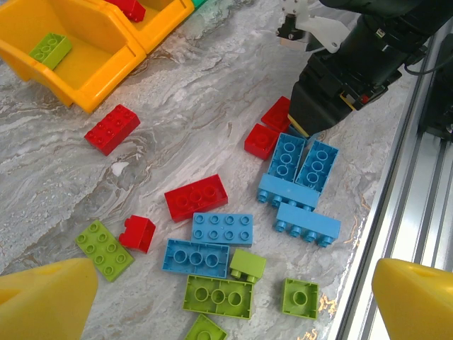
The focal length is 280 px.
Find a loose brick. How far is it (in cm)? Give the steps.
Location: (221, 228)
Opposite edges: (191, 228), (252, 230)
Apparent size = sqrt((252 - 191)**2 + (230 - 228)**2) = 61 px
True size ~ 6.3 cm
Distance from the camera = focal length * true size / apparent size = 280 * 6.3 / 61 = 28.9 cm
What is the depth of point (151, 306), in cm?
27.6
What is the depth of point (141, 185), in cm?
33.4
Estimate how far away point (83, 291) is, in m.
0.087
